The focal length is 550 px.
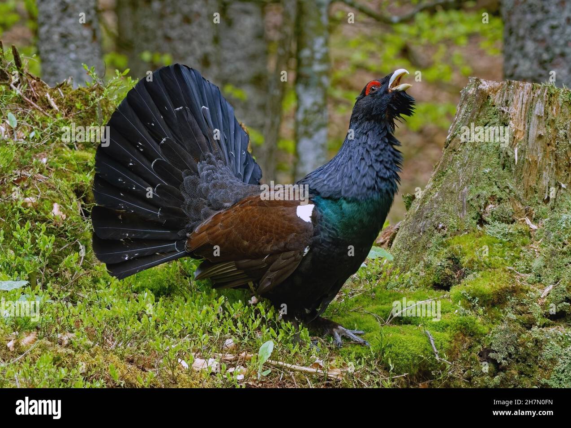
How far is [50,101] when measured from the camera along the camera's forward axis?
222 inches

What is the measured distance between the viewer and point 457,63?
13.2 metres

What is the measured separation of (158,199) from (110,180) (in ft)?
1.41

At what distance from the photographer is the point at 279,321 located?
14.4ft

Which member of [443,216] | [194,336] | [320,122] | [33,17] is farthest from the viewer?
[33,17]

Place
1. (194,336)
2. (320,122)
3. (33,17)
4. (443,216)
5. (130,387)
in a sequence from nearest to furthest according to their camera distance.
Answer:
(130,387) → (194,336) → (443,216) → (320,122) → (33,17)

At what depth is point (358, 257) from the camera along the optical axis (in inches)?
160

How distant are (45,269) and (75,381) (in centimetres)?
154

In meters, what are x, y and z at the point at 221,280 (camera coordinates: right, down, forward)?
(-0.52, 0.54, 4.47)

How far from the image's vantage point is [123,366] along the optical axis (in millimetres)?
3496

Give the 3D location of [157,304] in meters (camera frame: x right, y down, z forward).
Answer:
(-0.99, 0.70, 4.21)

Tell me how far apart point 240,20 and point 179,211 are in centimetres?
876

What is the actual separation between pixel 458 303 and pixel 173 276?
2.47 meters

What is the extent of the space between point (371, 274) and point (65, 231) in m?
2.81

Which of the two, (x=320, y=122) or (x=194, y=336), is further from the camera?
(x=320, y=122)

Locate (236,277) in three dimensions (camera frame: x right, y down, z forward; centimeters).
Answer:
(-39, 51, 439)

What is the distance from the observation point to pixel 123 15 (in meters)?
12.5

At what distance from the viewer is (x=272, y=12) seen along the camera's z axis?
1845 centimetres

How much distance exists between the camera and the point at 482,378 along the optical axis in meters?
3.94

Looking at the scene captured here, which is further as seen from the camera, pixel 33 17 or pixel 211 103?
pixel 33 17

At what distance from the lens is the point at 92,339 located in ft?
12.5

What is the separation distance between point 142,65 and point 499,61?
11772mm
